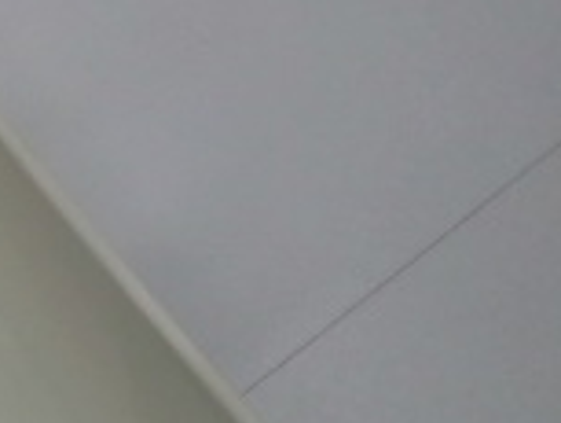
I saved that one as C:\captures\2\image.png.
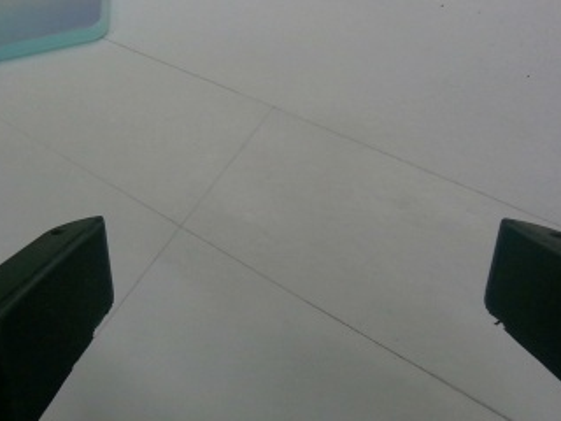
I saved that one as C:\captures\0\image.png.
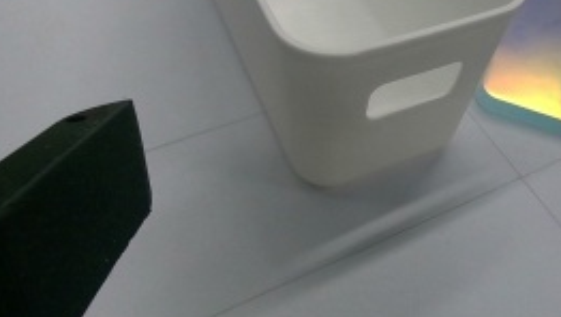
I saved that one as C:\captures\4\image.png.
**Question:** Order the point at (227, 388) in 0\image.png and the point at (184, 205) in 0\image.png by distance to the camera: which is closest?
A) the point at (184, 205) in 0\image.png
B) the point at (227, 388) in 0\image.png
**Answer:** B

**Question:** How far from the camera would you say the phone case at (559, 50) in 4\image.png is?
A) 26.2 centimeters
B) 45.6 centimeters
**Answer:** A

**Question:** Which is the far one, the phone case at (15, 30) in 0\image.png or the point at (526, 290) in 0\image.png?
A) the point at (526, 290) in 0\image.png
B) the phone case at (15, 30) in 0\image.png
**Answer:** B

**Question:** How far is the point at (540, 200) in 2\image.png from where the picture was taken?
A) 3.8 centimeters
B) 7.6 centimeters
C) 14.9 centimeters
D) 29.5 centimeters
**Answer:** D

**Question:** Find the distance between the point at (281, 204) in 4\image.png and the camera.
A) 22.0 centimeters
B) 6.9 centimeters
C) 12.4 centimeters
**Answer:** A

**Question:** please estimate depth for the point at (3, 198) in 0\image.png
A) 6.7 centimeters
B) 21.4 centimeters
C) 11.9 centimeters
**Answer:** B

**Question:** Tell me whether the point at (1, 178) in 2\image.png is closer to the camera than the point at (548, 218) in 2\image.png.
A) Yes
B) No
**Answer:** A

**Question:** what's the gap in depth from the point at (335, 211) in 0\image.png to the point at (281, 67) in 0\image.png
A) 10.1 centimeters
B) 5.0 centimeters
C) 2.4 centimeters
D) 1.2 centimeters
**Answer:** B

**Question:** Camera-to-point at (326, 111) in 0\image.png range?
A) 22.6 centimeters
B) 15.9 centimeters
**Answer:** A

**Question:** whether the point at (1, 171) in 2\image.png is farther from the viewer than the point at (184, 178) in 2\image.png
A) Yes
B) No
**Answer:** B

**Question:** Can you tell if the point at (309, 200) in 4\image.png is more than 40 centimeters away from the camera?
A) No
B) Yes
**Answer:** A

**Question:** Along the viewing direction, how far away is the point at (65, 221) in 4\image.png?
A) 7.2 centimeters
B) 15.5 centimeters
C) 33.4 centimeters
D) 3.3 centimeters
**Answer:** A

